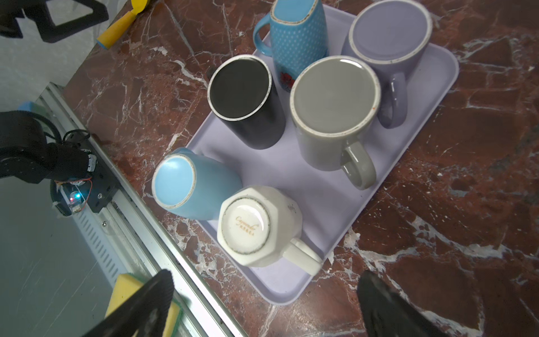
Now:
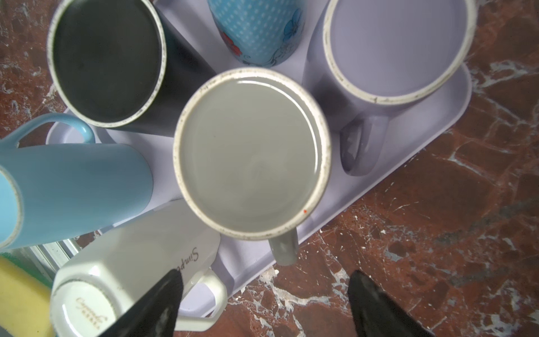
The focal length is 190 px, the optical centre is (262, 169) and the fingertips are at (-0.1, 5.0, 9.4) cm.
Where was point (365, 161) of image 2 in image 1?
[399, 113]
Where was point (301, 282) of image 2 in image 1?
[384, 238]
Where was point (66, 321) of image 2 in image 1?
[230, 234]
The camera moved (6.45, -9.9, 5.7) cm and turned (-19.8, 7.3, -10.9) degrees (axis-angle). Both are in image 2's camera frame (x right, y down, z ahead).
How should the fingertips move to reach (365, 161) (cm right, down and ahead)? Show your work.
Match in image 1: (399, 113)
Lens distortion: small
Corrected for the turn = (399, 113) rotated by (19.8, -7.3, 10.9) degrees = (396, 69)
Parallax in y = 69 - 161 = -92 px
Pixels from centre = 69 - 169 = -100 px
Depth = (focal length * move down - pixels from centre * move ahead) / parallax = (190 * (-9.9) - (-100) * 5.7) / (-92) = (-1881 - (-570)) / (-92) = -1311 / (-92) = 14.2 cm
Right of the camera = (x - centre x) * depth / focal length = (365 - 262) * 14.2 / 190 = 7.7 cm
Down from the camera = (y - centre y) * depth / focal length = (161 - 169) * 14.2 / 190 = -0.6 cm
From the fingertips = (right, down, depth) - fingertips = (7.7, -0.6, 14.2) - (-0.1, 5.0, 9.4) = (7.8, -5.6, 4.8) cm
Would closing now pinch that exact spot? no
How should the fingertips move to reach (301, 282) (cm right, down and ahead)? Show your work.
Match in image 1: (384, 238)
Lens distortion: small
Corrected for the turn = (384, 238) rotated by (19.8, -7.3, 10.9) degrees = (338, 184)
Parallax in y = 184 - 282 = -98 px
Pixels from centre = 184 - 169 = 15 px
Depth = (focal length * move down - pixels from centre * move ahead) / parallax = (190 * (-9.9) - 15 * 5.7) / (-98) = (-1881 - 85.5) / (-98) = -1966.5 / (-98) = 20.1 cm
Right of the camera ≈ 4.2 cm
Down from the camera ≈ 11.1 cm
From the fingertips = (right, down, depth) - fingertips = (4.2, 11.1, 20.1) - (-0.1, 5.0, 9.4) = (4.3, 6.1, 10.7) cm
Would closing now pinch that exact spot? no
